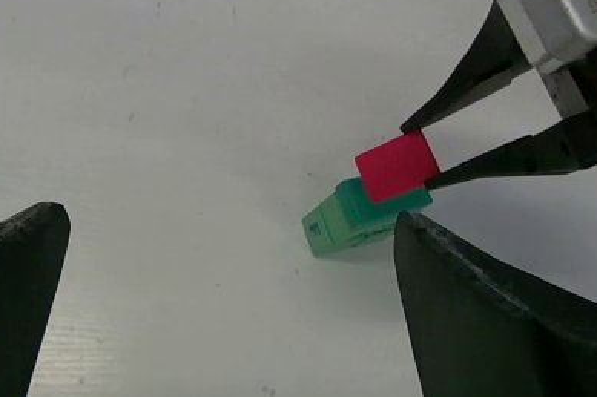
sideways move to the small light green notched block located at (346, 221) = Right by 6.5cm
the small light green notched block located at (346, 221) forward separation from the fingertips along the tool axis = 13.1cm
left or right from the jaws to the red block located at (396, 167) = Right
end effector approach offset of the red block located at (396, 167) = 13.0cm
